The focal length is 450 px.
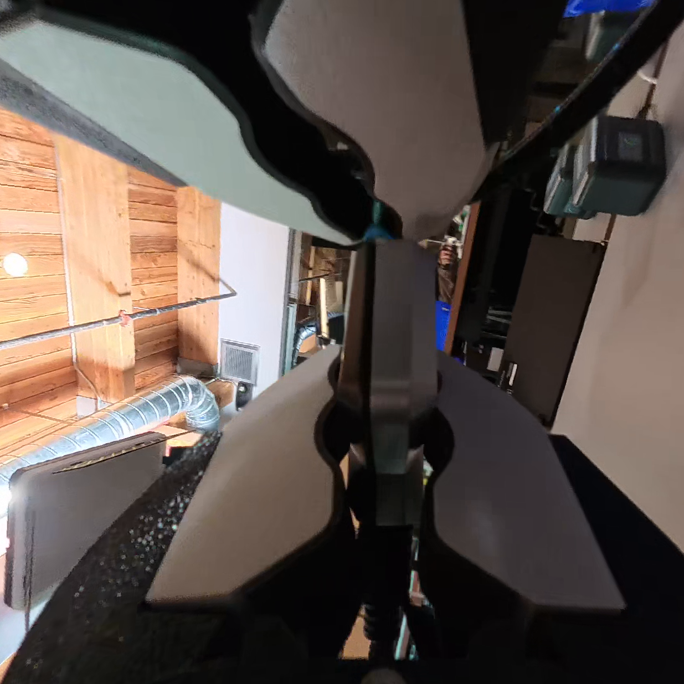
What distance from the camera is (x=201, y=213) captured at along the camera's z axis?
4262mm

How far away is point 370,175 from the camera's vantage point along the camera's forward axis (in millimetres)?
90

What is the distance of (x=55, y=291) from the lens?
3191 mm

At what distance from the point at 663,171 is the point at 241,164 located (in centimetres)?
39.2

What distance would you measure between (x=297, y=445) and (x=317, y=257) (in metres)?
4.912

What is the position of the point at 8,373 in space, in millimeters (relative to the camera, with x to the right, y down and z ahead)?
(-2024, 218, 2933)

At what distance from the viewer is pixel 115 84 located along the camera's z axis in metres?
0.074

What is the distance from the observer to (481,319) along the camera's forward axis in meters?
1.769

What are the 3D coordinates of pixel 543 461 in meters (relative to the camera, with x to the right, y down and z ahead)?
(0.040, 0.024, 0.082)

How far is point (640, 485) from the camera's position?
0.271 m

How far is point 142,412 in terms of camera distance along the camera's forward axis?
9.650 feet

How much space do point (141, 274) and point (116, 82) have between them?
4.259 meters

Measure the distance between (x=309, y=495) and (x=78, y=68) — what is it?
7.3 cm

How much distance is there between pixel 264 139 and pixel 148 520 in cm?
7.0

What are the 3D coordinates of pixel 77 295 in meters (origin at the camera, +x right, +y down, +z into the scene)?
(-1.779, -0.286, 3.277)

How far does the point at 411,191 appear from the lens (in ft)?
0.304

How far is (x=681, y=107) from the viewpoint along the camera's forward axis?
351 millimetres
